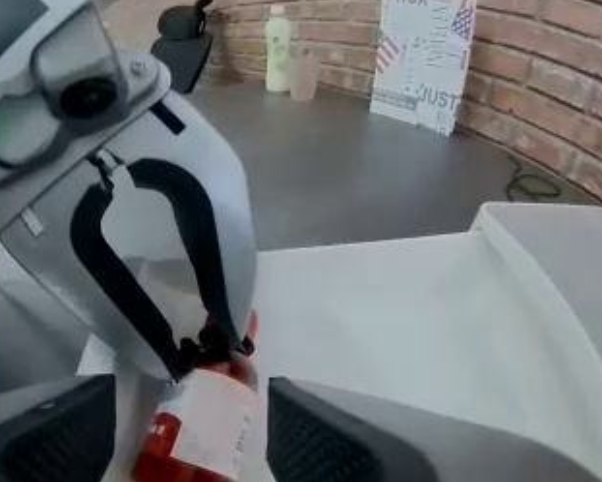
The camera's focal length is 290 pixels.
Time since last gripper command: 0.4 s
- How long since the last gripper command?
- It has been 0.4 s since the last gripper command.
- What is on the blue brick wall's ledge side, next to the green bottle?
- The brick wall is reddish-brown, not blue, and a pale cup-like object stands next to the green bottle.
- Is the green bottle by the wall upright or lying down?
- The green bottle by the wall is standing upright.
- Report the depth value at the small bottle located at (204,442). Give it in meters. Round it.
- 0.11 m
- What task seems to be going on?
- Robot grippers seem to be handling a red object with a white label over a white surface.
